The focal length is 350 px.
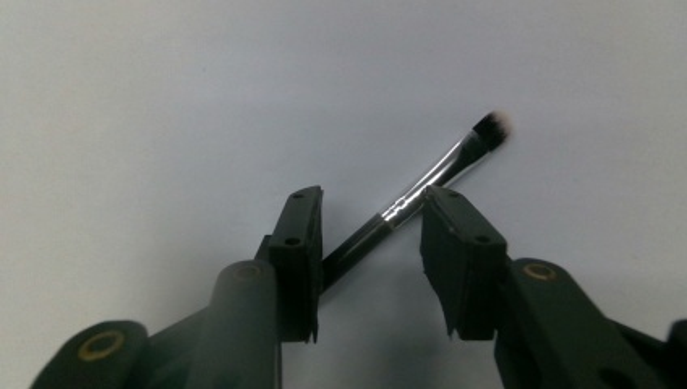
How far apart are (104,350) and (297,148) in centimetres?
7.9

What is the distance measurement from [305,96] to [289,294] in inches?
2.91

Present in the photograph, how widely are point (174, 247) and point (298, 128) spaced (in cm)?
5.6

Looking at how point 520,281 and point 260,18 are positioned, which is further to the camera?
point 260,18

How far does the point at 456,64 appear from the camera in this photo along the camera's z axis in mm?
121

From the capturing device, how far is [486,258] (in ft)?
0.22

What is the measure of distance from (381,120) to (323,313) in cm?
6.5

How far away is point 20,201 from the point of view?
4.59 inches

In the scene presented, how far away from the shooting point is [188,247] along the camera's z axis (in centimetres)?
11.3

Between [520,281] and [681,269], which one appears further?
[681,269]

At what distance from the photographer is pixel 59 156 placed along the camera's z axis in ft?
0.39

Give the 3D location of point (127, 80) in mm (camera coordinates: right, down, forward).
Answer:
(-75, -40, 122)

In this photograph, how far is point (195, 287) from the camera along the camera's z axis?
4.37 inches

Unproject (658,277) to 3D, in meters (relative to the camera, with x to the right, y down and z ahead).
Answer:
(0.098, 0.026, 0.108)

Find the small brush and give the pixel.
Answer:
(422,190)

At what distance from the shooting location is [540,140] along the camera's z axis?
0.12 metres

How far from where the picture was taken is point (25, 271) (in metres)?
0.11
